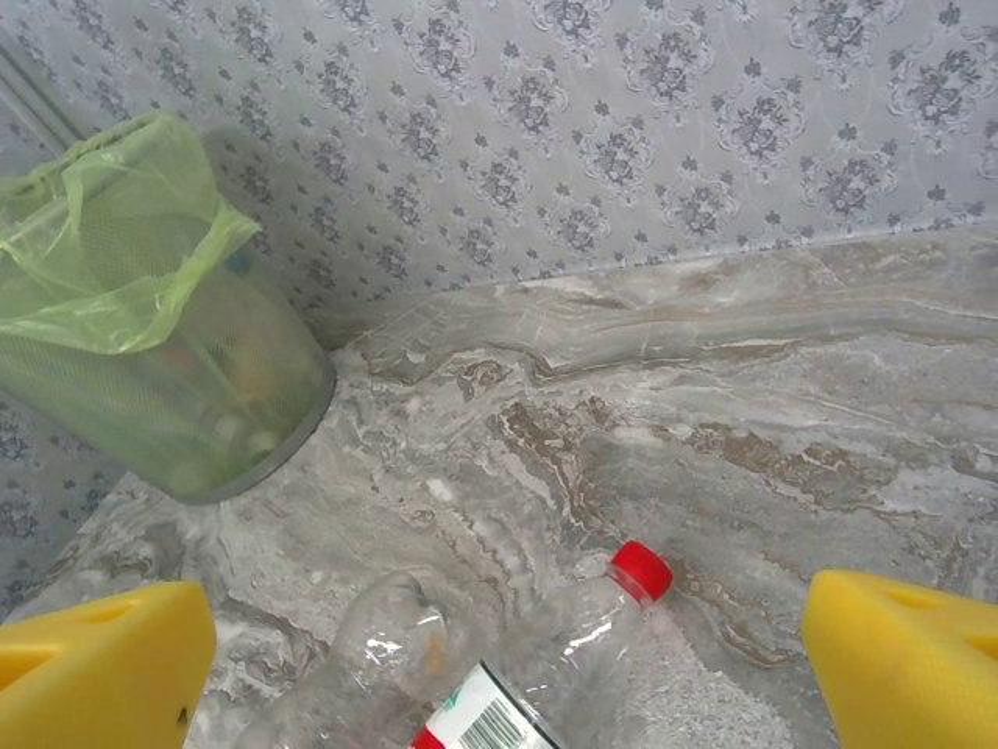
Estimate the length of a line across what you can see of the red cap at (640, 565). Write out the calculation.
Physical span ≈ 3.1 cm
Edge pixels: (620, 548), (668, 589)
Span in pixels = √((668 − 620)² + (589 − 548)²) = 63 px
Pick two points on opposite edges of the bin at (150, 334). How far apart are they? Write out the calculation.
Physical span ≈ 35.7 cm
Edge pixels: (52, 163), (230, 496)
Span in pixels = √((230 − 52)² + (496 − 163)²) = 378 px
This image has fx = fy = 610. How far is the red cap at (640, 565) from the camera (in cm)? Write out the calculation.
Distance = focal length × physical span ÷ span in pixels = 610 × 3.1 ÷ 63 = 30.0 cm
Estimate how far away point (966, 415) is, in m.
0.350
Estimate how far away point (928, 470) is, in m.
0.337
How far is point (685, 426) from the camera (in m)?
0.424
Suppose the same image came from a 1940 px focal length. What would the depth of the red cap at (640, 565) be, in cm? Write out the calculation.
Distance = focal length × physical span ÷ span in pixels = 1940 × 3.1 ÷ 63 = 95.5 cm
